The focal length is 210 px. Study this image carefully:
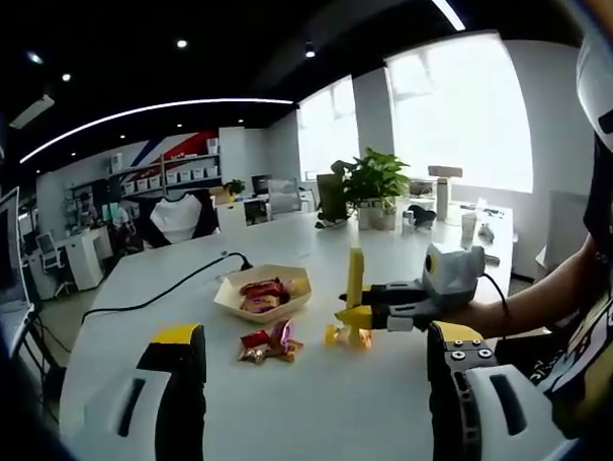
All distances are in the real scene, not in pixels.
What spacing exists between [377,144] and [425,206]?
6.088ft

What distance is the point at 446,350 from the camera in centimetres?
7.2

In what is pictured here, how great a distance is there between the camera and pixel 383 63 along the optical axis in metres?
2.043

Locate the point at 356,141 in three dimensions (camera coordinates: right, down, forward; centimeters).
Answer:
(74.1, -134.4, 294.9)

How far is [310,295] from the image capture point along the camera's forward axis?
0.386 metres

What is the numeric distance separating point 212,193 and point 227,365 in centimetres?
294.4

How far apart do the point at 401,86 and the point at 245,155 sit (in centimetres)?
394.0

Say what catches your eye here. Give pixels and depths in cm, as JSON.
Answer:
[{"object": "table", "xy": [322, 397], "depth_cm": 19.4}]

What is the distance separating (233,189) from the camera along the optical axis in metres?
2.945

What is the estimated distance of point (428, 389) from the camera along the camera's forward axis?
0.558ft

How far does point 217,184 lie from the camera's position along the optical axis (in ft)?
14.944

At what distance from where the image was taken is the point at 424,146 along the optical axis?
6.838 feet

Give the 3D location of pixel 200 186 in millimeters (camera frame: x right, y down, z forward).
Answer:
(-2395, -981, 4327)

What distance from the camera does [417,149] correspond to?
217.5cm

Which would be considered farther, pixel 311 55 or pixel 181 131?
pixel 181 131

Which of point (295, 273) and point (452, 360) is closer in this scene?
point (452, 360)

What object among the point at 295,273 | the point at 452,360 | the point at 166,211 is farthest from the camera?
the point at 166,211

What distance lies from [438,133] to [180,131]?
521.5 cm
